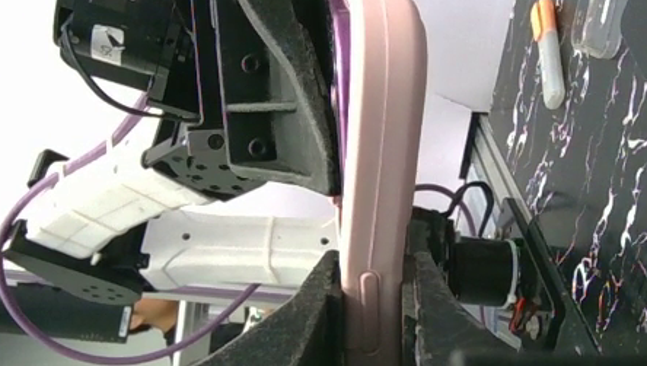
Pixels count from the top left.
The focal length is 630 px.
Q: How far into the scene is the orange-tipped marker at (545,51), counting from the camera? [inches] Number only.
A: 21.2
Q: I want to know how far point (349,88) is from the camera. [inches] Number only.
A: 4.8
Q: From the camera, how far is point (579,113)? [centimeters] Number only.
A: 47.4
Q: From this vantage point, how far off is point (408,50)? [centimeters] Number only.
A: 10.8
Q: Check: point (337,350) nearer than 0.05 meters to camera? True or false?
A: false
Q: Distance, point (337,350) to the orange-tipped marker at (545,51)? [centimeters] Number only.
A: 49.1
